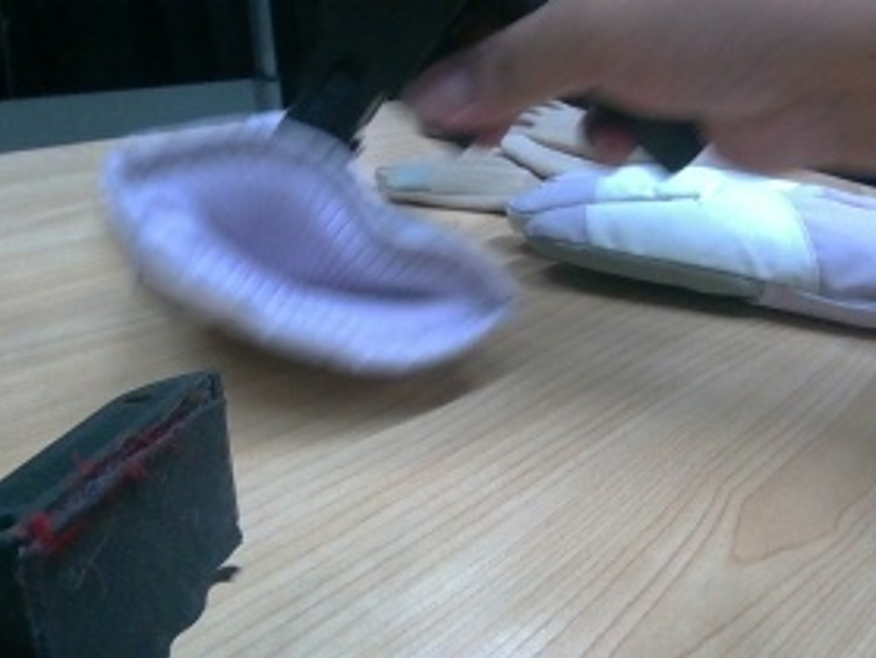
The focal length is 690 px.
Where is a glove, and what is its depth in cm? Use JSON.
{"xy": [836, 256], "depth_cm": 26.7}
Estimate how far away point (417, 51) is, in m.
0.175
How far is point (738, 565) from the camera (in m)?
0.172
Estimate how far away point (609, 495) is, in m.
0.192
